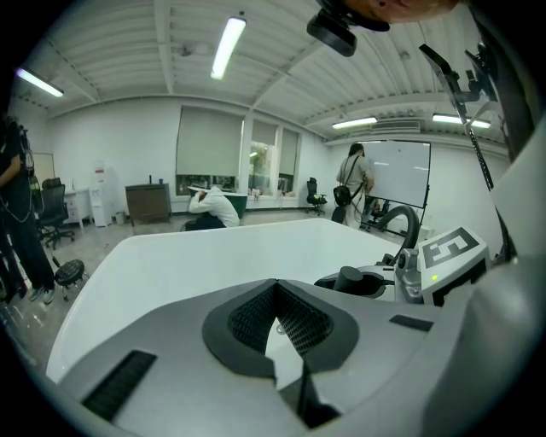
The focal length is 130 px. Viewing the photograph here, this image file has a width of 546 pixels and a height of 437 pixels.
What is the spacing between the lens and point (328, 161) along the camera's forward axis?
437.7 cm

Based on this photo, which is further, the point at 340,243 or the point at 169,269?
the point at 340,243

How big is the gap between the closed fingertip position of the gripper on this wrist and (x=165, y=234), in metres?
0.708

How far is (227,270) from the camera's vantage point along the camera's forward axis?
0.707 metres

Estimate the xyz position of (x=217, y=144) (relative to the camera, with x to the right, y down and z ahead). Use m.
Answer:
(-1.307, -1.736, 2.696)

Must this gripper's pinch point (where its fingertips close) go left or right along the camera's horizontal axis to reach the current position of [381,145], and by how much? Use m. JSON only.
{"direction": "right", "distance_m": 1.571}

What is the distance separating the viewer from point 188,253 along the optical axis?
56.4cm

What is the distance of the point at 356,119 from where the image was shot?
7.234 ft

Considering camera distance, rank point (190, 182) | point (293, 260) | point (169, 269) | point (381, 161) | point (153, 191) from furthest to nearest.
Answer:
point (190, 182), point (153, 191), point (381, 161), point (293, 260), point (169, 269)

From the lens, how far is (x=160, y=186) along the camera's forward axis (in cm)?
185.1

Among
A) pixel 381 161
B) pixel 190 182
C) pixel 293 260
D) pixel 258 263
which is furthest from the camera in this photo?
pixel 190 182

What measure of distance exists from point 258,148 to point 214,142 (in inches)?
44.72

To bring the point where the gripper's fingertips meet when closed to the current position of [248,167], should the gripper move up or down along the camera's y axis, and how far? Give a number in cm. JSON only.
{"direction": "up", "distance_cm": 133.2}

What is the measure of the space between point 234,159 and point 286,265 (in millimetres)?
2952

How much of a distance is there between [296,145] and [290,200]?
174.1cm

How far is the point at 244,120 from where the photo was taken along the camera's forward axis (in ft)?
8.997

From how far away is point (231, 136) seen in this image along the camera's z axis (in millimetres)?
2797

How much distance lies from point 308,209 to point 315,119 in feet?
8.902

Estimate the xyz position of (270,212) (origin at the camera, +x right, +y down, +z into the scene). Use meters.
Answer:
(-0.063, -0.131, 3.457)

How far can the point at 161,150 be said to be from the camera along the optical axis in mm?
2076

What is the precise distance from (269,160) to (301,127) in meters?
1.553

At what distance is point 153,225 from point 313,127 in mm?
4760

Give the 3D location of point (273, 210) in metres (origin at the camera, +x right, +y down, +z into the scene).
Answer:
(0.031, -0.217, 3.761)

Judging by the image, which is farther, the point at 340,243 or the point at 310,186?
the point at 310,186

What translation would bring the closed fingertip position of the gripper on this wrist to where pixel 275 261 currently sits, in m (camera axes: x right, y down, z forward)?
(0.012, 0.259, 0.783)

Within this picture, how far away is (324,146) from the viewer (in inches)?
162.18

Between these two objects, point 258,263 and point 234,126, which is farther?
point 234,126
